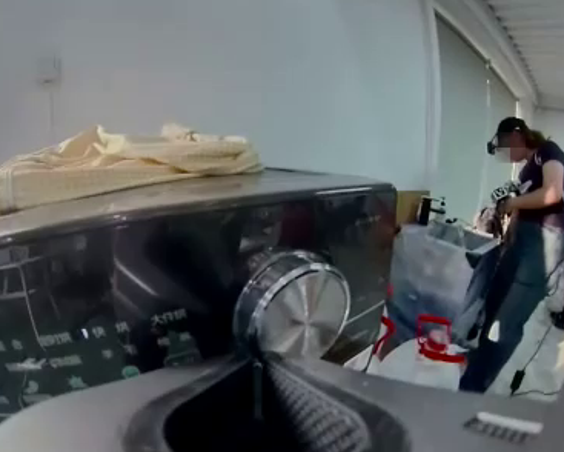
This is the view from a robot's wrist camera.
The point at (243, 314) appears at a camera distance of 10.7 centimeters.
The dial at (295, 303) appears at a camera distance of 11.2 centimeters.
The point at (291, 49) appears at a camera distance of 82.6 centimeters.
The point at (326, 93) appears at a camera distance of 95.5 centimeters.
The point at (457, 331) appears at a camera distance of 110.0 centimeters.
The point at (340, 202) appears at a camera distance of 13.2 centimeters.
